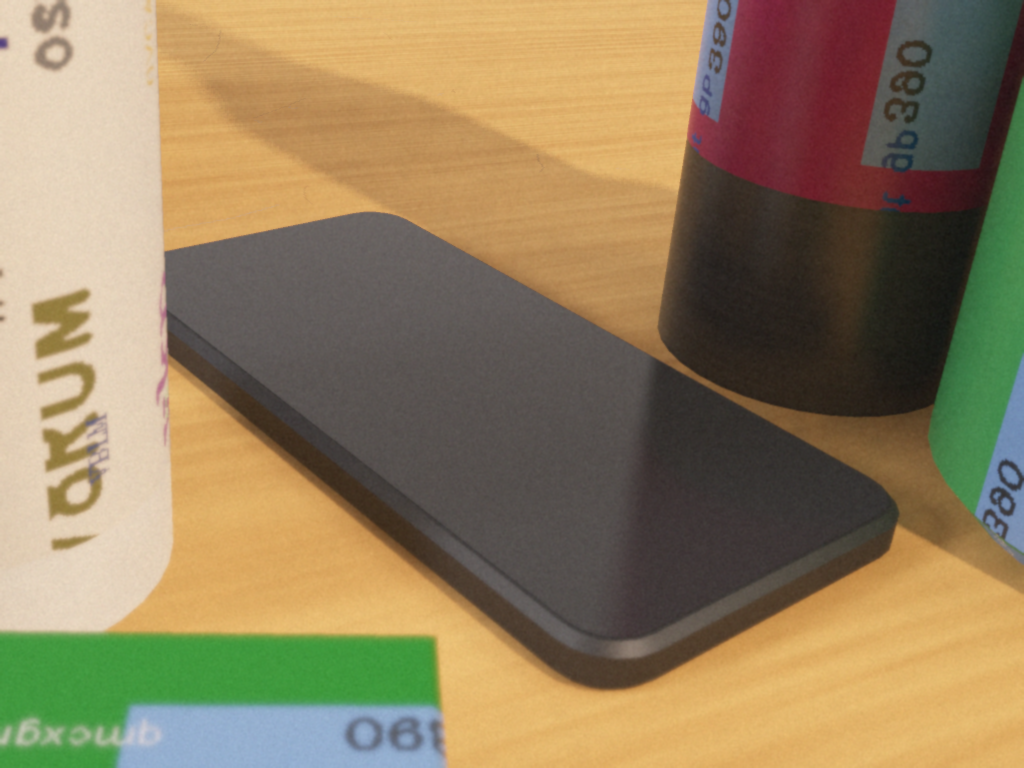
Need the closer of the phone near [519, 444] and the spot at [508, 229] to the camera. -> The phone near [519, 444]
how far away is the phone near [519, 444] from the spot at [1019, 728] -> 8.2 centimetres
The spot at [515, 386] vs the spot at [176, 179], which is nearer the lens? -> The spot at [515, 386]
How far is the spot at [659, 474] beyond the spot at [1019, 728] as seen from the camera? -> 3.2 centimetres
